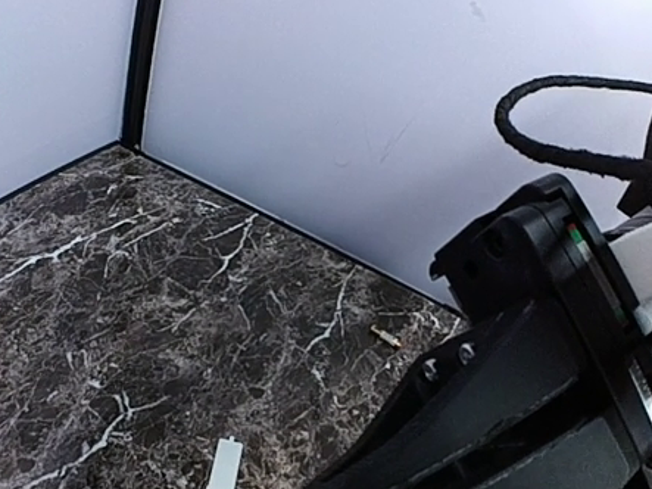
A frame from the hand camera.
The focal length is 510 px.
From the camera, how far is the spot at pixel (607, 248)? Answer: 119 mm
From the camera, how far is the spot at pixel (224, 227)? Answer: 727 mm
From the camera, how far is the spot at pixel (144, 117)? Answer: 891 mm
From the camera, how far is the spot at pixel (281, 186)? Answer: 830 mm
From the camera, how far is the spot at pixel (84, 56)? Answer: 703 mm
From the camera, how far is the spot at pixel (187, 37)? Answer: 776 mm
